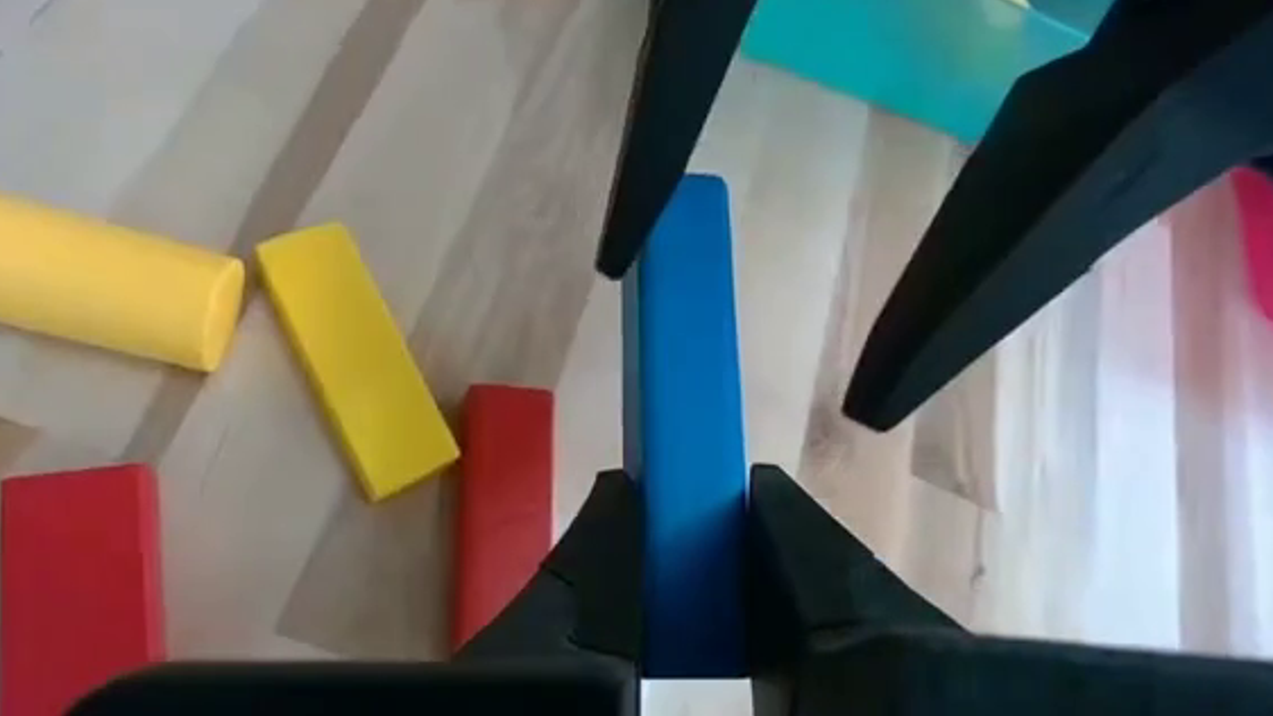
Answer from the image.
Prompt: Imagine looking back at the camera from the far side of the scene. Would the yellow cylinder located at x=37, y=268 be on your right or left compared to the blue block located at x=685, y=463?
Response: right

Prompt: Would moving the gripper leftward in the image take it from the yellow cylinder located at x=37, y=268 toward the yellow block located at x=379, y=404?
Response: no

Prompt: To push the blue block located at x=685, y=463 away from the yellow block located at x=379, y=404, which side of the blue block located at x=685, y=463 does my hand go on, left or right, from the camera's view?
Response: left

